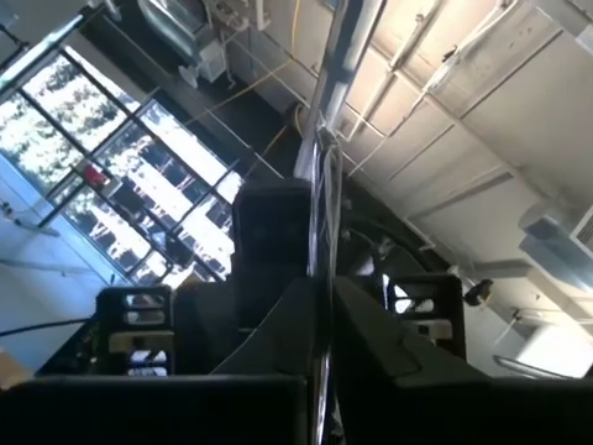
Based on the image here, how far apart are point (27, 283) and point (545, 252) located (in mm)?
3875

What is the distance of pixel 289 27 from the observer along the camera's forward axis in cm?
356.0

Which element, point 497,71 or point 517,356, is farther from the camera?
point 517,356

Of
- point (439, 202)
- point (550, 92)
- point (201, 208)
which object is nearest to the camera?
point (550, 92)

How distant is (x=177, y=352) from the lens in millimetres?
182

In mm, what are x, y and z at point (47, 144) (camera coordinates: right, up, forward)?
(-2728, 859, 4306)

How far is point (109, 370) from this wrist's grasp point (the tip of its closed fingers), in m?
0.14

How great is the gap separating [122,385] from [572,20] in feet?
6.24

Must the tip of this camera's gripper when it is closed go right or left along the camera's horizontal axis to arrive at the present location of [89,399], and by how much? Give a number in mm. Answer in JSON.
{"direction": "left", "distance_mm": 26}

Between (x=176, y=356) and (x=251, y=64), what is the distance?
4677 mm

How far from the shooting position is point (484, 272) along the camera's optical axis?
170.78 inches

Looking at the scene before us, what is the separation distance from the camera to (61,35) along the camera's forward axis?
444.0cm

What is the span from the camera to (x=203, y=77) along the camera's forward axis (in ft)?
15.44

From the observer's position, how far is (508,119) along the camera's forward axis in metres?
2.75

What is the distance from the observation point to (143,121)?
14.879 ft

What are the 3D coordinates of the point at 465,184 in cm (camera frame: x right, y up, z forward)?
(149.1, 33.3, 356.5)

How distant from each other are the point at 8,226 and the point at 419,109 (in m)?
3.76

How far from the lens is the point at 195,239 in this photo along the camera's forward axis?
4417mm

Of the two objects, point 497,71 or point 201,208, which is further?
point 201,208

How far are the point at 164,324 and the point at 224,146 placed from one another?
4.59 m

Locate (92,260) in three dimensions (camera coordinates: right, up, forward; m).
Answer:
(-2.191, -0.404, 4.221)

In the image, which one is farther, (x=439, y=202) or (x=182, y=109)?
(x=182, y=109)

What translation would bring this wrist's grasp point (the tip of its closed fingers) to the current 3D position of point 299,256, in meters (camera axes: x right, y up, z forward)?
(-0.006, 0.001, 0.115)

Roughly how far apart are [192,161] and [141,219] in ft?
2.82

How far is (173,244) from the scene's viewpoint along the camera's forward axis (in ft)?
14.35

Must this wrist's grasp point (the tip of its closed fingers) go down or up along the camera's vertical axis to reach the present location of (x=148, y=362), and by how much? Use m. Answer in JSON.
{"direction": "down", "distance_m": 0.052}

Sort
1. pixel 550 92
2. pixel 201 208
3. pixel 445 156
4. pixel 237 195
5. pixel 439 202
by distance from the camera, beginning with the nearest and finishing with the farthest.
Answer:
pixel 237 195 < pixel 550 92 < pixel 445 156 < pixel 439 202 < pixel 201 208
